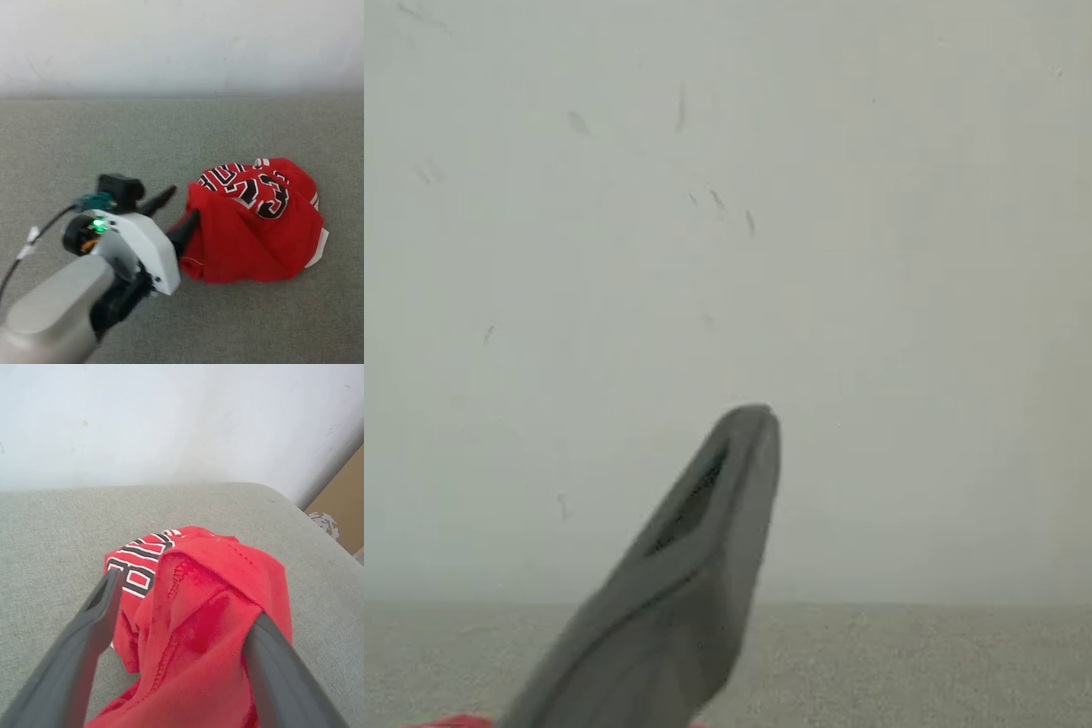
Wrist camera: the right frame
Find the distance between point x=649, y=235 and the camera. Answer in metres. About 0.567 metres from the camera.
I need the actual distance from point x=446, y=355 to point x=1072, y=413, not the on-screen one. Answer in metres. They're about 0.405 metres apart.
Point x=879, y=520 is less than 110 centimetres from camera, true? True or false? true
